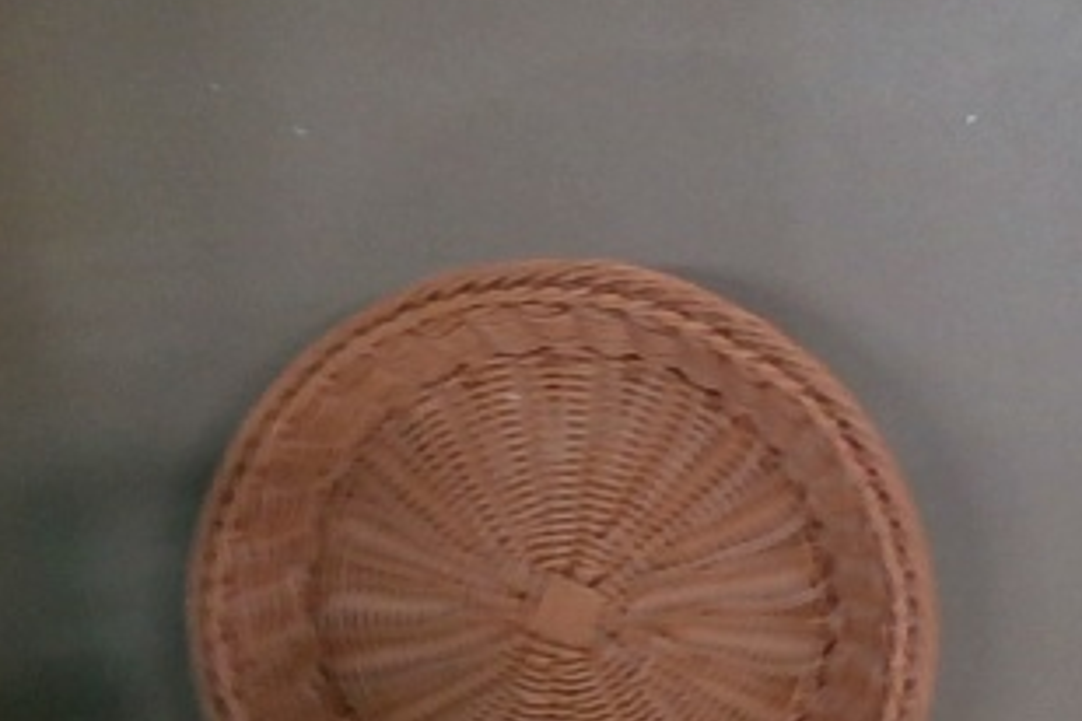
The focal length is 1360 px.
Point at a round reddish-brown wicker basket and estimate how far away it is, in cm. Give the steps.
Position in the image: (565, 575)
Edge pixels: (194, 617), (933, 617)
Apparent span = 933 − 194 = 739 px
Physical span ≈ 28.8 cm
Distance = focal length × physical span / apparent span = 1360 × 28.8 / 739 = 53.0 cm
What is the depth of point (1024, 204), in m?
0.540
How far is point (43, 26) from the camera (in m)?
0.538
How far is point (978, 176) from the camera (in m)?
0.538
